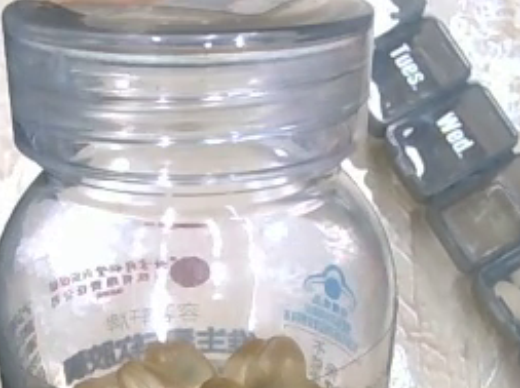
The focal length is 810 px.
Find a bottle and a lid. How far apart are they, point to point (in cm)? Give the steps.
Bottle: at (196, 272), depth ~ 8.6 cm
Lid: at (163, 83), depth ~ 7.5 cm
Gap in the image plane ~ 1.7 cm
Depth gap = 8.6 - 7.5 = 1.1 cm
Distance = sqrt(gap in the image plane**2 + depth gap**2) = sqrt(1.7**2 + 1.1**2) = 2.0 cm
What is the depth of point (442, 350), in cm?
28.0
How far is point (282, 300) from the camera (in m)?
0.089
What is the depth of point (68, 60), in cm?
7.6
